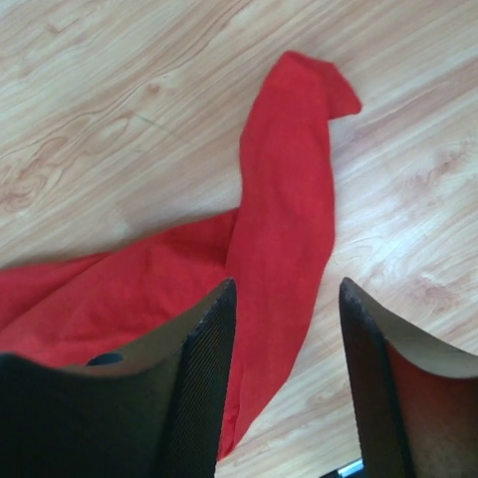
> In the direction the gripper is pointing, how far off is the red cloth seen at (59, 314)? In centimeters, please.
6.1cm
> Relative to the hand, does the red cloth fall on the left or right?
left
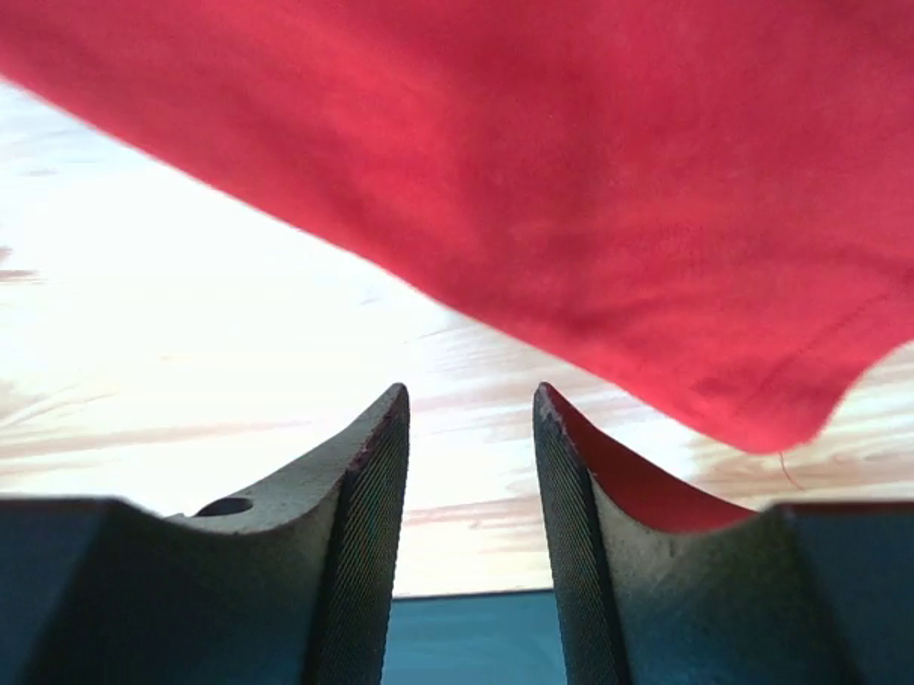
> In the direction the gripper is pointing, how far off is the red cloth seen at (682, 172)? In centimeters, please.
3.5cm
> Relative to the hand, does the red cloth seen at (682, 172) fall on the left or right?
right
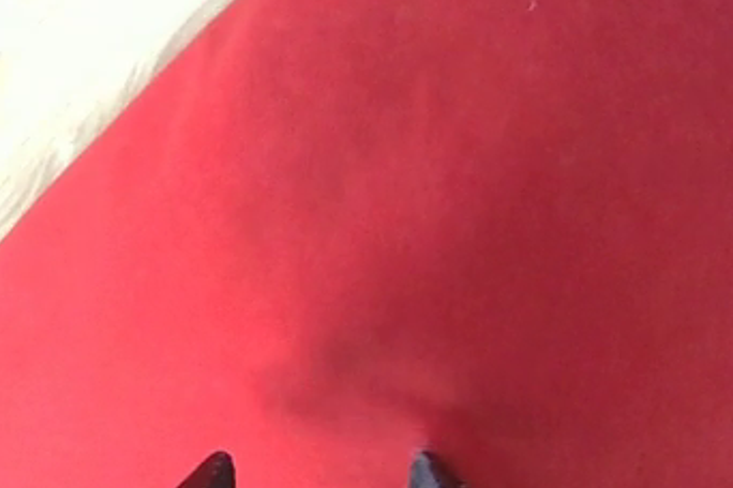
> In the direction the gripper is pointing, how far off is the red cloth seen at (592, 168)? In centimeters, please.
1.6cm
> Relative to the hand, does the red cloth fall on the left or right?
right
